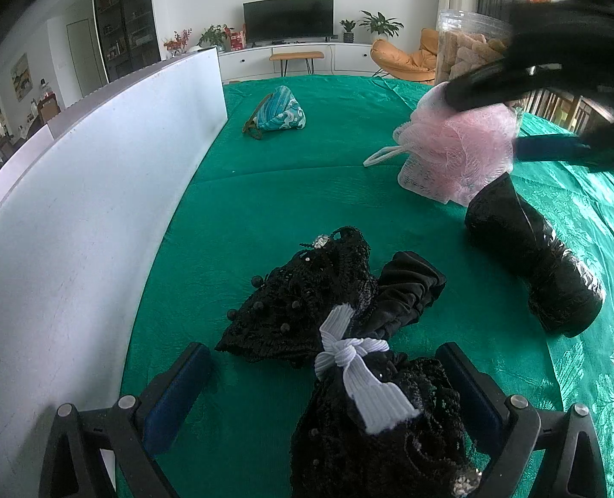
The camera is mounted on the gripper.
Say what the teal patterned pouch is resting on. The teal patterned pouch is resting on the green cloth.
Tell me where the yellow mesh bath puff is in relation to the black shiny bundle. The mesh bath puff is pink, not yellow, and it is just behind the black shiny bundle.
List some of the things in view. Black lacy item, pink mesh puff, teal pouch, black shiny bundle, clear jar, television, potted plants
Depth to the teal patterned pouch at pixel x=281, y=113, please. Measure in cm. The camera is 24.4 cm from the teal patterned pouch at pixel x=281, y=113.
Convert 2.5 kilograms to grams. 2.5 kilograms is 2,500 grams.
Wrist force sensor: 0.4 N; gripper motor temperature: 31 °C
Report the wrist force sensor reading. The wrist force sensor reads 0.4 N.
